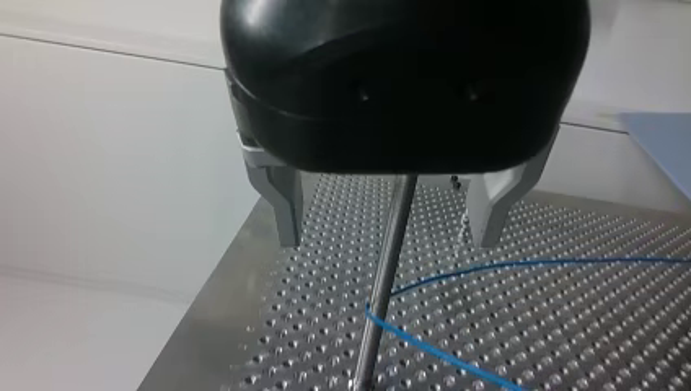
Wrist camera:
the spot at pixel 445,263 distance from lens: 19.6 inches
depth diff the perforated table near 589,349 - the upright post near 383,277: 4.6 inches
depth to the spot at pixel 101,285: 56.9 inches
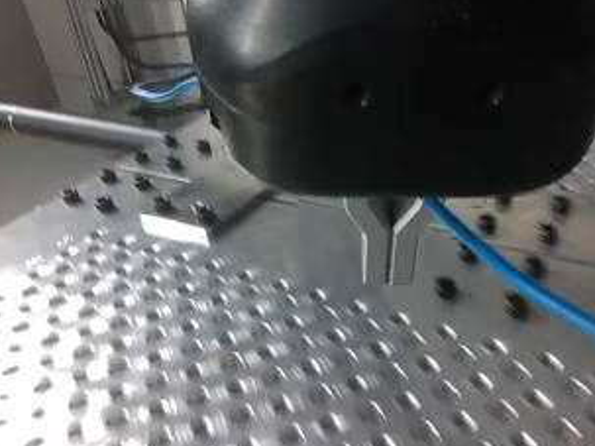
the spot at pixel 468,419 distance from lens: 7.7 inches
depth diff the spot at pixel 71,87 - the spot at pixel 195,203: 91.9 inches
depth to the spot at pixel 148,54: 87.8 inches
